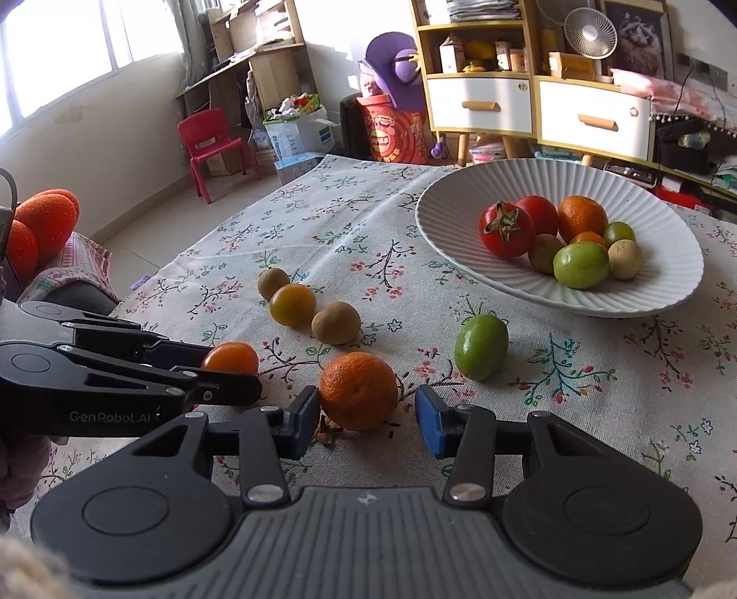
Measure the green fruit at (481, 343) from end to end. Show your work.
Physical size ≈ 3.3 cm
Endpoints: (465, 376), (496, 316)
Apparent size = √((496 - 465)² + (376 - 316)²) = 68 px
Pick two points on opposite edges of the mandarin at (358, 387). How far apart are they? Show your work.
Physical size ≈ 3.5 cm
Endpoints: (353, 352), (364, 430)
Apparent size = √((364 - 353)² + (430 - 352)²) = 79 px
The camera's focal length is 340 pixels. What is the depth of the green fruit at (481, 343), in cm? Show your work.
Depth = focal length · physical size / apparent size = 340 · 3.3 / 68 = 16.5 cm
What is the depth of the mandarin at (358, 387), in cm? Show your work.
Depth = focal length · physical size / apparent size = 340 · 3.5 / 79 = 15.1 cm
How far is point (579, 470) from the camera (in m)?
0.054
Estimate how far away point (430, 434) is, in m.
0.103
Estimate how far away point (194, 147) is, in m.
1.618
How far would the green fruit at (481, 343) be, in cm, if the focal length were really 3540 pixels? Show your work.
Depth = focal length · physical size / apparent size = 3540 · 3.3 / 68 = 171.8 cm
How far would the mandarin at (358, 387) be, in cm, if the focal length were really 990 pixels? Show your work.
Depth = focal length · physical size / apparent size = 990 · 3.5 / 79 = 43.9 cm
